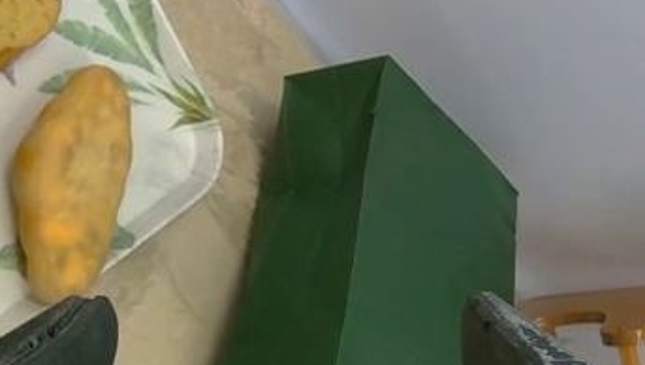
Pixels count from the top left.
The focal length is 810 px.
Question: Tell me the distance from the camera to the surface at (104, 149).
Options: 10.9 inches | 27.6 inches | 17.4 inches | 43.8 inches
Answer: 17.4 inches

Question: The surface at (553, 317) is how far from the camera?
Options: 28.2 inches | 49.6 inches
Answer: 28.2 inches

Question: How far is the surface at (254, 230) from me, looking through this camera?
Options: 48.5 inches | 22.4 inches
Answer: 22.4 inches

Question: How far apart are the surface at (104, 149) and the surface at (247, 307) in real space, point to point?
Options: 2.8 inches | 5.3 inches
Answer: 5.3 inches

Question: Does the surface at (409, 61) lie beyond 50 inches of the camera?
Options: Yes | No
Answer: No

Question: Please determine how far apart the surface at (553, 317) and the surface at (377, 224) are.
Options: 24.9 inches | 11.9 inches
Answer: 11.9 inches

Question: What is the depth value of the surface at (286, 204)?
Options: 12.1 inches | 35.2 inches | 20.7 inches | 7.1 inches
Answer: 20.7 inches

